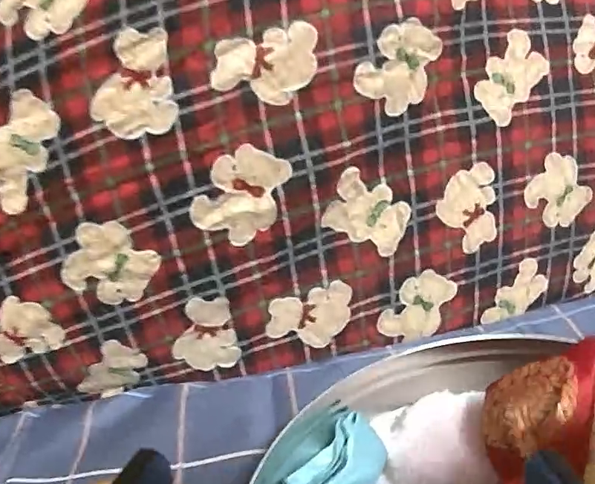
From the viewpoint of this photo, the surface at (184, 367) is fifteen inches away.
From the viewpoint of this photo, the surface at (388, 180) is fourteen inches away.
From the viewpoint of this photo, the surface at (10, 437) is thirteen inches away.
